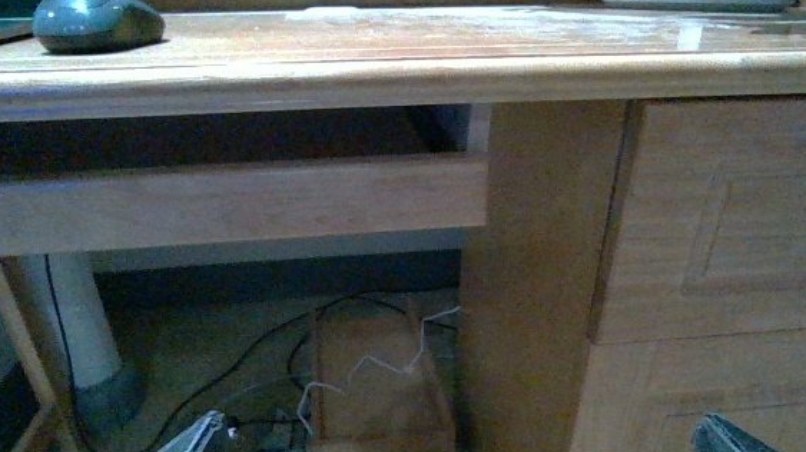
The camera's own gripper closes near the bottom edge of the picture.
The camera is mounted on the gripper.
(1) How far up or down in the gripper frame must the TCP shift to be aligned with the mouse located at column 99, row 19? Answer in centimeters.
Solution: up: 5
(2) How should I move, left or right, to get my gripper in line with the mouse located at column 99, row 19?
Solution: left
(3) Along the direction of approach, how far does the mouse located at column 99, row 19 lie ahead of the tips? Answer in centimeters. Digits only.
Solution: 35
